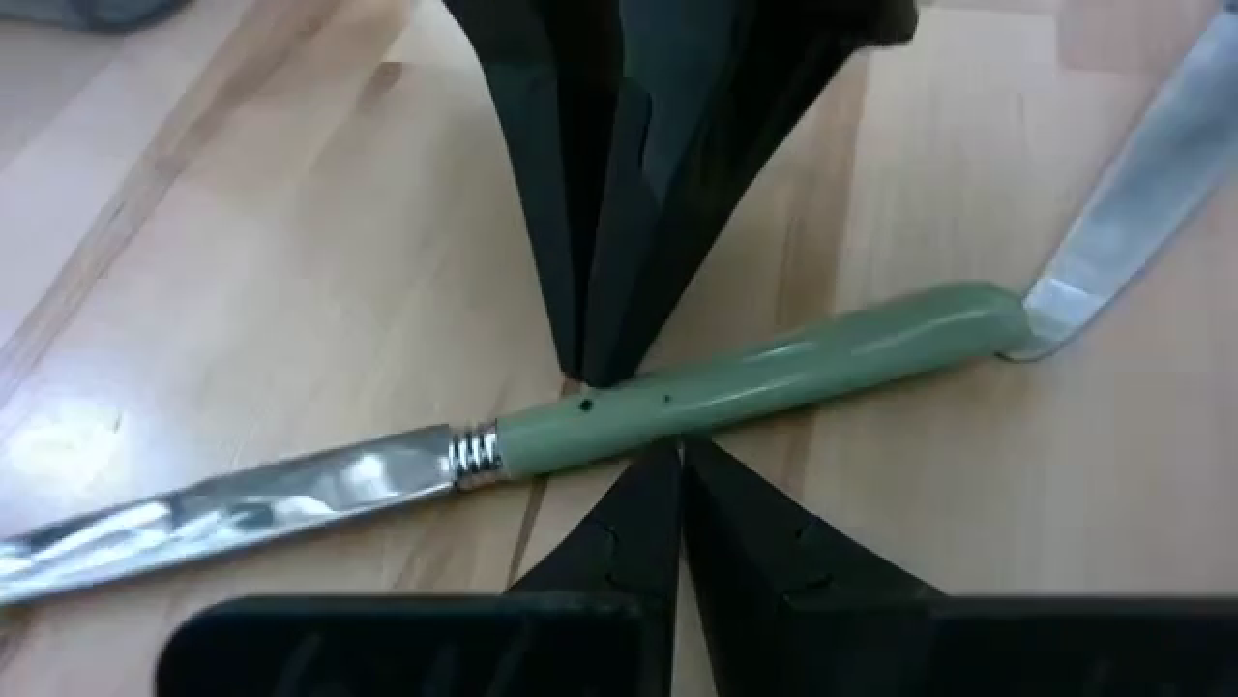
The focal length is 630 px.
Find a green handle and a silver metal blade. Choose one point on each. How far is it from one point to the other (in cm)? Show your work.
Green handle: pixel (948, 326), depth ≈ 10.1 cm
Silver metal blade: pixel (1175, 163), depth ≈ 12.0 cm
Offset across the image ≈ 6.3 cm
Depth offset = 12.0 − 10.1 = 1.9 cm
Distance = √(offset across the image² + depth offset²) = √(6.3² + 1.9²) = 6.6 cm
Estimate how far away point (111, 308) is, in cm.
13.2
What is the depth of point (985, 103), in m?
0.133
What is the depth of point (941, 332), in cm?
10.1
